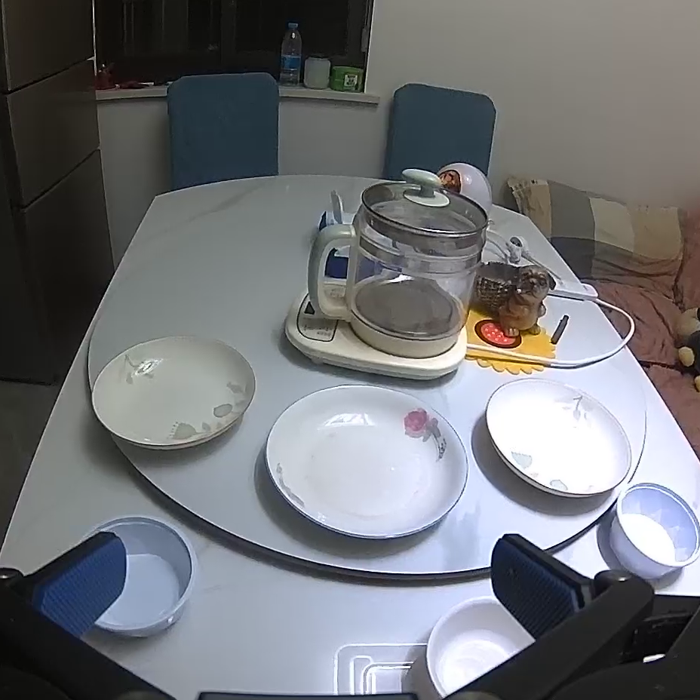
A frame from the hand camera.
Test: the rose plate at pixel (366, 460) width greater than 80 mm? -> yes
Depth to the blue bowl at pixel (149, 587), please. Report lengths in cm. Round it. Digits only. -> 51
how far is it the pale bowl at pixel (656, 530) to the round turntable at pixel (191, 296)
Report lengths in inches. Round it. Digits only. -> 28
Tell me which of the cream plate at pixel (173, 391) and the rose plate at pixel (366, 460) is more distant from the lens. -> cream plate
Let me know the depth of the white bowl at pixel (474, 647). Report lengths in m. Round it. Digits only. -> 0.47
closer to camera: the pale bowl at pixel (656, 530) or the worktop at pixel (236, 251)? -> pale bowl
